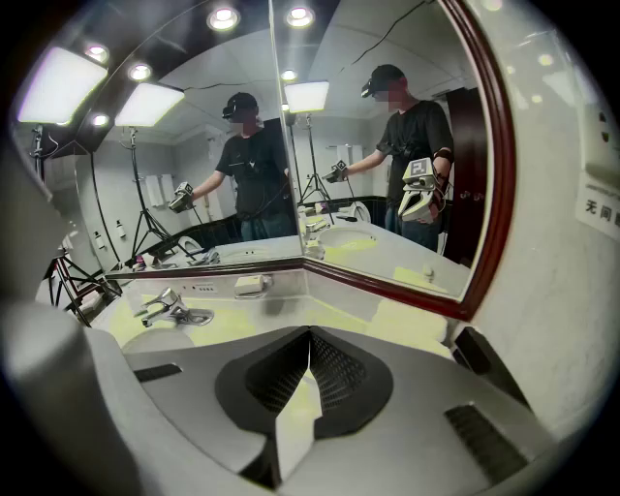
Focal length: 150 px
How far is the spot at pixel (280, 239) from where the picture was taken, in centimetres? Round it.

97 cm

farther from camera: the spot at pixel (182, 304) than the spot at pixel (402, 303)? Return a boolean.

true

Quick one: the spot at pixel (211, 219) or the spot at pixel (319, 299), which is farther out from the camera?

the spot at pixel (211, 219)

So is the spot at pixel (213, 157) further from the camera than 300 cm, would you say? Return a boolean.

false

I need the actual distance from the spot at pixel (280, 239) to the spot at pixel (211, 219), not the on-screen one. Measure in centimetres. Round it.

143 cm

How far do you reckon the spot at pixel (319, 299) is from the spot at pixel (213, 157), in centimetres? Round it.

215 cm

